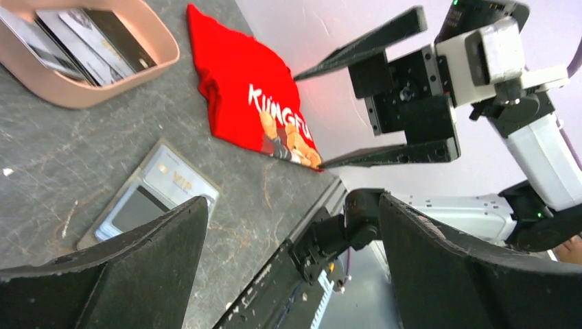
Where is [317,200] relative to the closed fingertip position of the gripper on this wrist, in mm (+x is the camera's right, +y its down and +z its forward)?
(50, 59, 505)

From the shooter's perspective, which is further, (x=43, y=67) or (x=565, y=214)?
(x=565, y=214)

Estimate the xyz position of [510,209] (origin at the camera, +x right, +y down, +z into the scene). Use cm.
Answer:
(33.7, 6.9, 46.1)

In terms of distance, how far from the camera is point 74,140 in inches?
10.63

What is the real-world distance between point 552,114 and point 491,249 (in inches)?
14.40

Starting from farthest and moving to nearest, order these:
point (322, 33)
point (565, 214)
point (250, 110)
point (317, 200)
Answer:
point (322, 33)
point (317, 200)
point (250, 110)
point (565, 214)

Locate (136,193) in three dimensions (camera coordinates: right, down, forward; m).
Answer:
(-0.154, 0.027, 0.285)

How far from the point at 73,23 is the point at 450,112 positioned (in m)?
0.38

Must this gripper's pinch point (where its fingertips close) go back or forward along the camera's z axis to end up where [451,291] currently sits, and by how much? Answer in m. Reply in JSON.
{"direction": "back", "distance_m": 0.072}

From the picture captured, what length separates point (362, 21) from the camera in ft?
2.37

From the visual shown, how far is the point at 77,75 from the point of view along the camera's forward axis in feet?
0.93

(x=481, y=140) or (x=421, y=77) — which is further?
(x=481, y=140)

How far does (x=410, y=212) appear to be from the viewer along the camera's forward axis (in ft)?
0.37

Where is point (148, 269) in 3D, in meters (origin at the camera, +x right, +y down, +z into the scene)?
(-0.043, 0.030, 0.086)

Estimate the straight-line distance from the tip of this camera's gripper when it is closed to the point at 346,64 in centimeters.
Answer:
17.9

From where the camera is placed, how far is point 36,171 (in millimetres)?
235

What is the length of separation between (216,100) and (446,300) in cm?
43.5

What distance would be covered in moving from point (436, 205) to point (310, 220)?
0.23 meters

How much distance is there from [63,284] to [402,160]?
273mm

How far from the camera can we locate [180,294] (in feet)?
0.36

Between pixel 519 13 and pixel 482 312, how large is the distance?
33.5cm

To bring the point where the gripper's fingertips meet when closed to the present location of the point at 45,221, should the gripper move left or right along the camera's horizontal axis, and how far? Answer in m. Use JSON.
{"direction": "left", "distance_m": 0.190}

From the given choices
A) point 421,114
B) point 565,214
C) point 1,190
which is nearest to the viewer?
point 1,190

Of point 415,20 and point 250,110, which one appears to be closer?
point 415,20

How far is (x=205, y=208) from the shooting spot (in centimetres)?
14.2

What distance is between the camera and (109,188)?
278mm

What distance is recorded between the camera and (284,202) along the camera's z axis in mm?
532
